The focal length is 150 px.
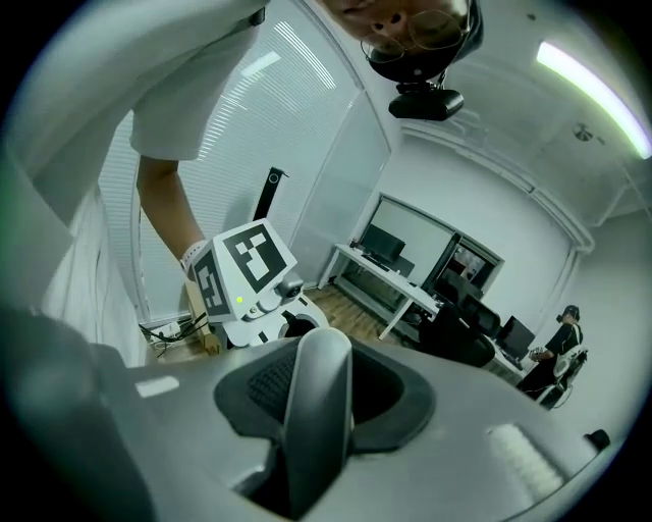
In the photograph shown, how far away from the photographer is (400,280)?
1940 mm

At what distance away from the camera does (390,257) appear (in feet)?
7.098

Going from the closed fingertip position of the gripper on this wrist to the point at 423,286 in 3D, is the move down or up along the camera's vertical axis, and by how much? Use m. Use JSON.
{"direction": "down", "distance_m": 0.350}

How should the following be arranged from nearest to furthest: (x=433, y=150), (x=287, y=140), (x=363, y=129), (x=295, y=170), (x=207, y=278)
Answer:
(x=207, y=278), (x=287, y=140), (x=295, y=170), (x=363, y=129), (x=433, y=150)

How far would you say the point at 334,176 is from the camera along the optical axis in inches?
55.67

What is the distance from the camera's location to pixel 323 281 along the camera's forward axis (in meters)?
2.391

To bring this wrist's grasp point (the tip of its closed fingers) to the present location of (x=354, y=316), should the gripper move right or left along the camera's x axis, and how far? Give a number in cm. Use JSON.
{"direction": "right", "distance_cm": 42.3}

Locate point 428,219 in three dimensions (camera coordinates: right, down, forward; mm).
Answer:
(1619, -665, 2111)

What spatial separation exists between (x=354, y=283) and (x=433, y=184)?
89.04 inches

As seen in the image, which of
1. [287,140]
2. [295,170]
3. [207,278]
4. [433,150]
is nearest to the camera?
[207,278]

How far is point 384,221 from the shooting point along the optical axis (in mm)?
2508

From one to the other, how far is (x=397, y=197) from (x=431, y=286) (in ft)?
4.793

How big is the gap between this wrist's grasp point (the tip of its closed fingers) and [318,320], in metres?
0.096

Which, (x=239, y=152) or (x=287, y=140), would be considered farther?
(x=287, y=140)

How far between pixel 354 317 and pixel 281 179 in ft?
6.267

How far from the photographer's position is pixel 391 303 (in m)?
2.911

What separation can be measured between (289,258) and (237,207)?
96.5 cm

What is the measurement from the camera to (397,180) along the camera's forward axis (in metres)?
2.180

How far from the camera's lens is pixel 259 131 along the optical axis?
705mm

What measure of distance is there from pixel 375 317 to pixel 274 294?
8.223 ft

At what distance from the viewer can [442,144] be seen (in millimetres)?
1548

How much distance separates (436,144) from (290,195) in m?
2.475

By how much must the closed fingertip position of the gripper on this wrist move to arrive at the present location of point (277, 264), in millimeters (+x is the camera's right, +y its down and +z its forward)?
(-43, -50, 51)

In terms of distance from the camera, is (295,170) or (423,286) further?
(423,286)

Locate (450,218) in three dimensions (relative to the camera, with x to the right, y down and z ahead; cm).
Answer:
(182.9, -63.2, 183.8)

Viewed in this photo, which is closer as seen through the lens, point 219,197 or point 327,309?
point 219,197

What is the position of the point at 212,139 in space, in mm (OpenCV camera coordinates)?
(-575, -628, 557)
